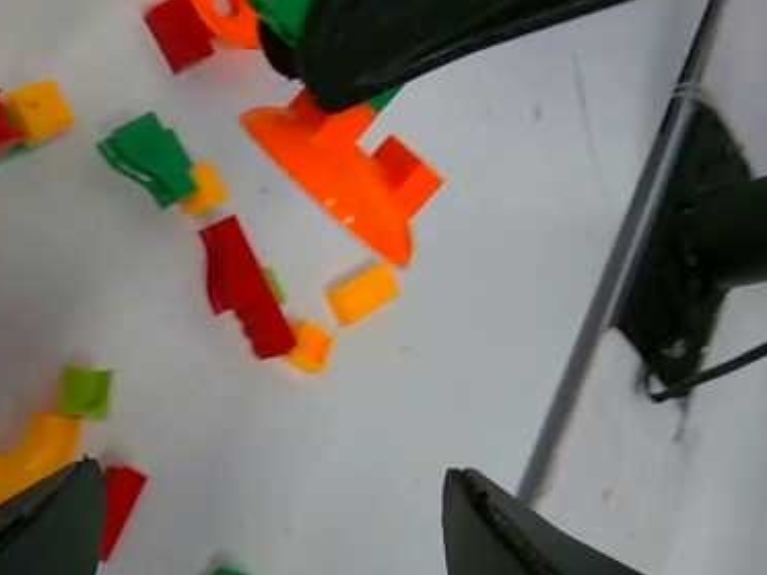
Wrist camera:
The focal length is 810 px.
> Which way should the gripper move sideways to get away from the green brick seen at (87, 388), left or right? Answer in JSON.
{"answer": "right"}
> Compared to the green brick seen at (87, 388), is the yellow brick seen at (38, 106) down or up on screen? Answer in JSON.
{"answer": "up"}
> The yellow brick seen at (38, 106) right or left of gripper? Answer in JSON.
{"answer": "left"}
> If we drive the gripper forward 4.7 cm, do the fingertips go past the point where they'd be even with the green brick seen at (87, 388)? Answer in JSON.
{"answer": false}
